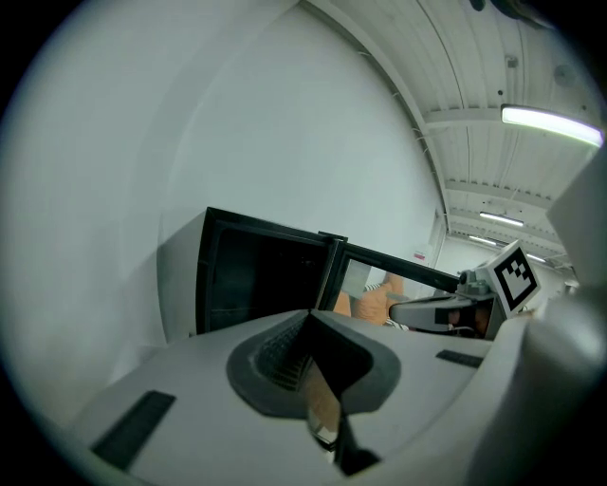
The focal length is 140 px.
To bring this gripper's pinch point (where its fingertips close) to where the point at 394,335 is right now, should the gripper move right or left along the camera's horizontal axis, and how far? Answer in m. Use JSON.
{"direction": "right", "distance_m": 0.037}

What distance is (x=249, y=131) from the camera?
0.510 metres

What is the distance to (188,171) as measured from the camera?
1.396ft

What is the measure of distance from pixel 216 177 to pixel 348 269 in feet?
1.989

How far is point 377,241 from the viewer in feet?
4.224

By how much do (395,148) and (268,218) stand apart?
56.60 inches

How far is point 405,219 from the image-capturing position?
63.32 inches

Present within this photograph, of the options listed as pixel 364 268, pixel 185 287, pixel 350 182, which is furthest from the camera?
pixel 350 182

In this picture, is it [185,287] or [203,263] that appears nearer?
[203,263]

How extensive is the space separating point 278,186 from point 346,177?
1.599ft

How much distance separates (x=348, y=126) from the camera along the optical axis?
79.0 centimetres

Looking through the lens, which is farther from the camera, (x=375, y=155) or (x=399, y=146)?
(x=399, y=146)

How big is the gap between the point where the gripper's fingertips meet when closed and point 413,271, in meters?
0.326

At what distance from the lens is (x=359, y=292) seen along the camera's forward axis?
40.2 centimetres

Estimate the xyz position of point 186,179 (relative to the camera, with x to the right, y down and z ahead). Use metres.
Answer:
(-0.465, -0.238, 0.432)

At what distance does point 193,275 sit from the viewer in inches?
20.81

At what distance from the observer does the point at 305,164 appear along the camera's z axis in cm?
70.4

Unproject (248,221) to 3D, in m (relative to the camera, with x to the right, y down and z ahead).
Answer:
(-0.125, -0.042, 0.290)

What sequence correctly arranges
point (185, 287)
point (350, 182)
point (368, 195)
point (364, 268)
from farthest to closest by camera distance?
point (368, 195), point (350, 182), point (185, 287), point (364, 268)

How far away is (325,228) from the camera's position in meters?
0.886

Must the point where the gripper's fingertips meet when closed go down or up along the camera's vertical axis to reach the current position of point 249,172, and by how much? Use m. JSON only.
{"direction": "up", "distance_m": 0.356}

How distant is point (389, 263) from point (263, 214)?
554 millimetres

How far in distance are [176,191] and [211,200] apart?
0.146 m

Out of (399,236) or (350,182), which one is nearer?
(350,182)

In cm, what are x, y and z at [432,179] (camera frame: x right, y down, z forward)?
(251.8, -122.8, 217.1)

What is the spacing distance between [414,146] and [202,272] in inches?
96.25

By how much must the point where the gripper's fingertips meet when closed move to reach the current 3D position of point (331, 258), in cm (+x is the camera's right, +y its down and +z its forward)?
(7.1, 0.2, 34.0)
